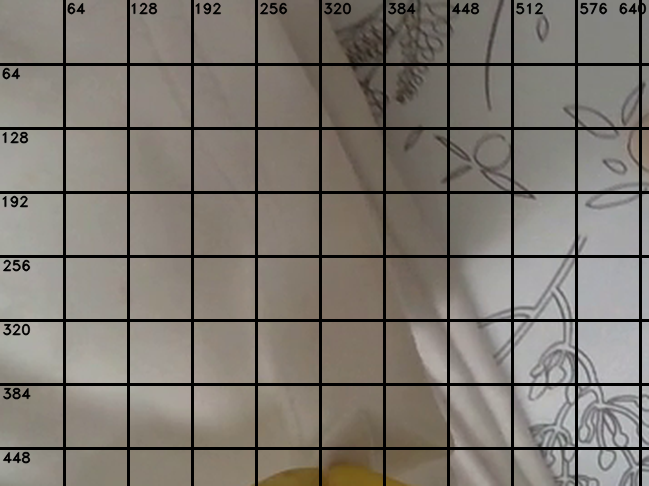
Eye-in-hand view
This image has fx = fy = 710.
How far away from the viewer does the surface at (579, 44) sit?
5.0 inches.
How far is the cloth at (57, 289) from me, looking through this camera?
5.6 inches.
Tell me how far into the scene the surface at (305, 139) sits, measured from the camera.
4.9 inches.
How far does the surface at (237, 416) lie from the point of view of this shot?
5.4 inches.
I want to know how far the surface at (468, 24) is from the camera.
5.0 inches.
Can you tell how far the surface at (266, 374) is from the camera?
5.2 inches.
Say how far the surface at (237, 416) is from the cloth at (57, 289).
1.7 inches.
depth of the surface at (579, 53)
5.0 inches.
